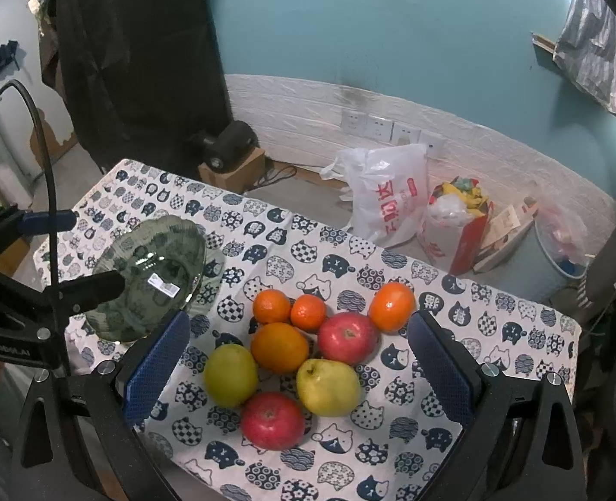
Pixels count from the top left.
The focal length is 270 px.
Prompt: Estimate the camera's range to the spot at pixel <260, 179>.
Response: I'd estimate 108.1 cm.

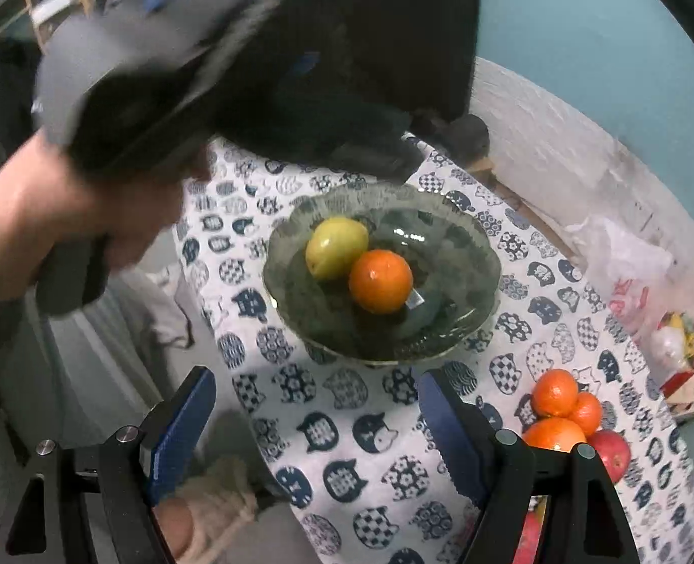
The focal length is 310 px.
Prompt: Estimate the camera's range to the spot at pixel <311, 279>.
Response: I'd estimate 35.1 cm.

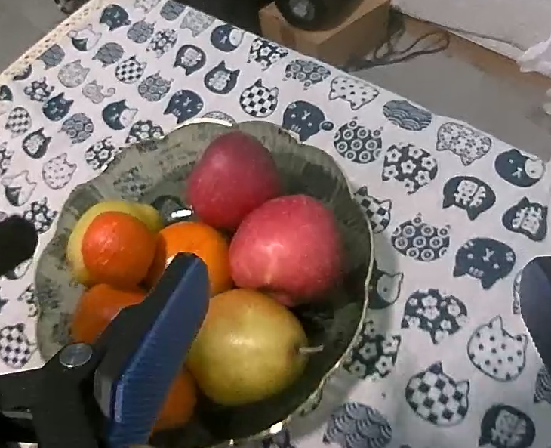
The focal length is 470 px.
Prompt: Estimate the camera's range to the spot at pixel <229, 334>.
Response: I'd estimate 25.2 cm.

